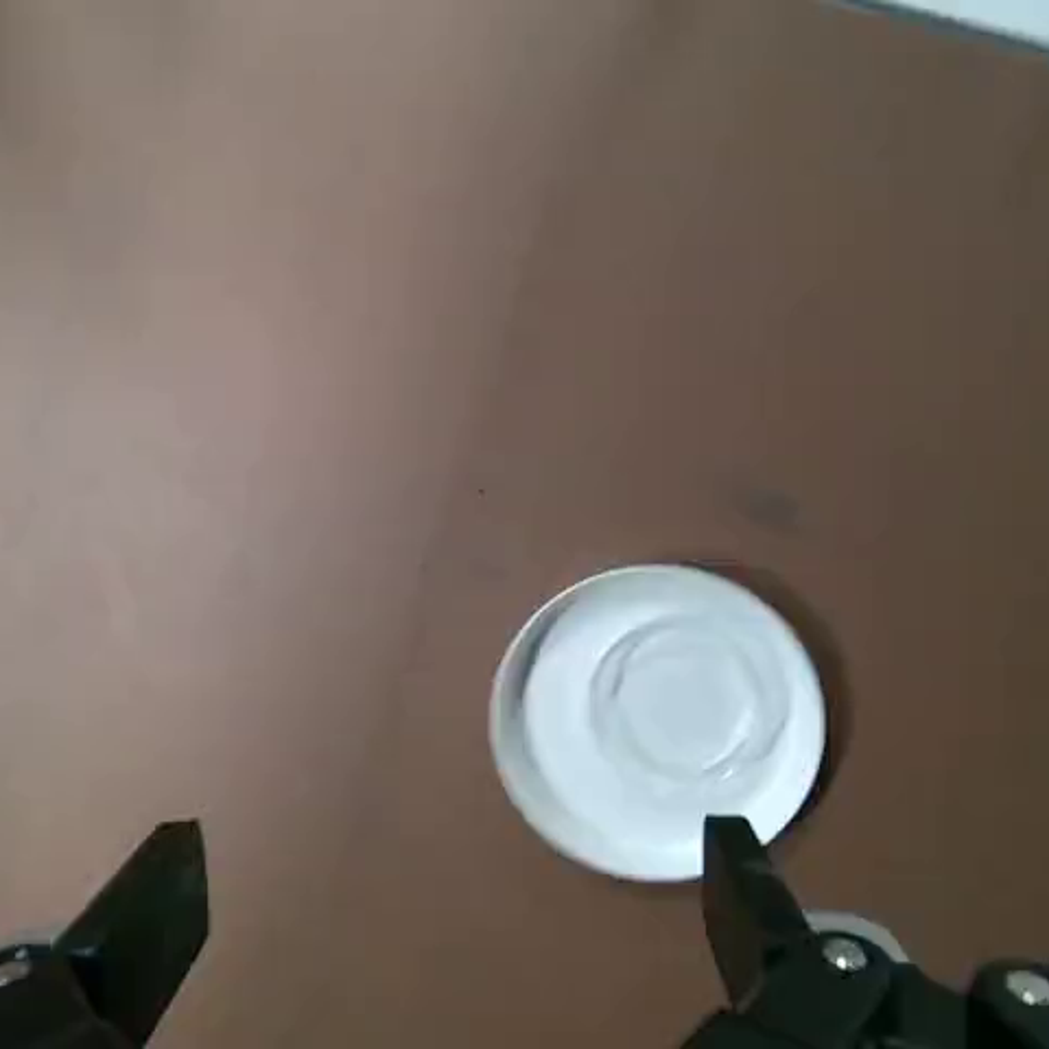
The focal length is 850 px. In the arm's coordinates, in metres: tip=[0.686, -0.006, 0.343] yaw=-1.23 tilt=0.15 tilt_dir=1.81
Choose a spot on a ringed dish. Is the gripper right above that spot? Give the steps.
Ringed dish: pixel (658, 717)
Where the gripper would land: (582, 563)
Gap right in the picture ≈ 0.044 m
Gap up in the picture ≈ -0.090 m
Picture right, in the arm's axes = (cos(yaw), sin(yaw)) = (cos(-1.23), sin(-1.23)) = (0.334, -0.942)
Picture up, in the arm's axes = (-sin(yaw), cos(yaw)) = (0.942, 0.334)
Move = gap right × picture right + gap up × picture up = 0.044 × (0.334, -0.942) + (-0.090) × (0.942, 0.334) = (-0.070, -0.072) m
Target = tip + move = (0.686, -0.006) + (-0.070, -0.072) = (0.616, -0.078) m
Length of the move = √((-0.070)² + (-0.072)²) = 0.100 m
Lined up (within 0.02 m)? 0.100 ≥ 0.02, so no
